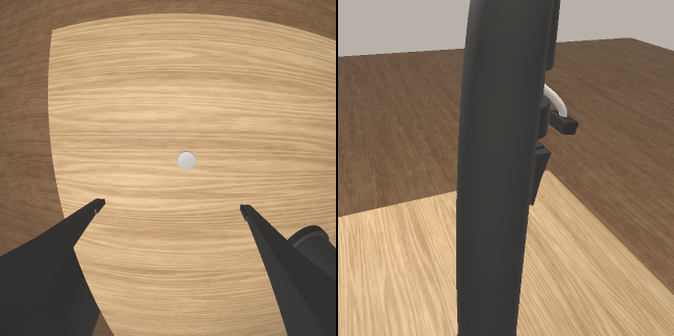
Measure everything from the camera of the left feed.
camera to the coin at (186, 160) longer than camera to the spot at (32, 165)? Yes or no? No.
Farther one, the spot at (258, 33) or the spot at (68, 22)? The spot at (68, 22).
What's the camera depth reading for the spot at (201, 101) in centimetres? Approximately 20.4 centimetres.
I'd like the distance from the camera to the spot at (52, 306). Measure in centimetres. Approximately 76.3 centimetres.
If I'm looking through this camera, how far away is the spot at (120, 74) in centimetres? Approximately 20.1 centimetres.
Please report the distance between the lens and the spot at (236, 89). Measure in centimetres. Approximately 19.6 centimetres.
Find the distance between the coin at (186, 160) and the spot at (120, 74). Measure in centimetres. Approximately 12.5 centimetres.
